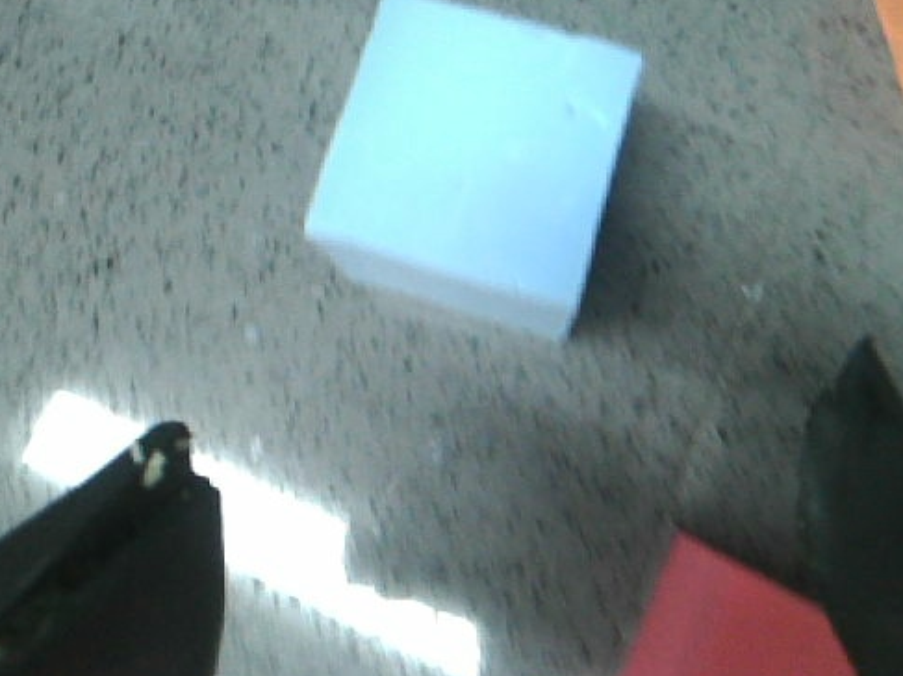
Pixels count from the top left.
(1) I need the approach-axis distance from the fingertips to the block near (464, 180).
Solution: approximately 0.09 meters
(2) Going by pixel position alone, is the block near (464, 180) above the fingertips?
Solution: yes
